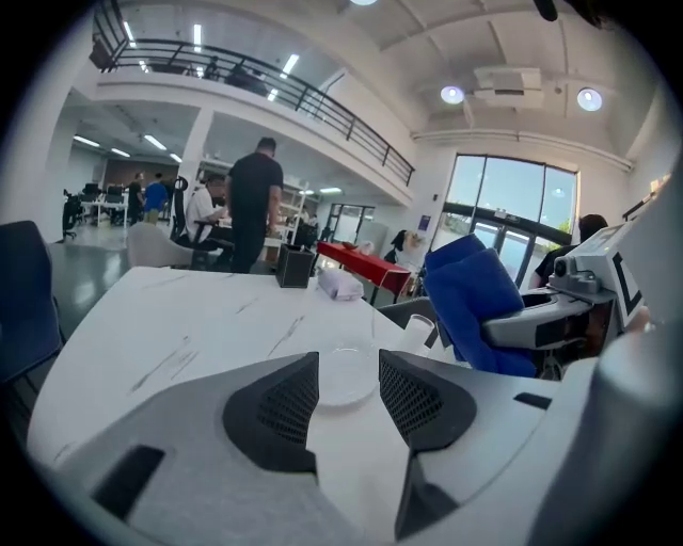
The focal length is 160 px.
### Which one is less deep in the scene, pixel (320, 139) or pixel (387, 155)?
Pixel (320, 139).

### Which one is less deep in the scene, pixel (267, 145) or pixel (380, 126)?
Pixel (267, 145).

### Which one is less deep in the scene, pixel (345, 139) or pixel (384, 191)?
Pixel (345, 139).

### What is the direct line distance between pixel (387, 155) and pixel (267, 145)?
Around 3.8 m.

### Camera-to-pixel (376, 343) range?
Around 0.3 m.

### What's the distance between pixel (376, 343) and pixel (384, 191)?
Around 4.4 m.

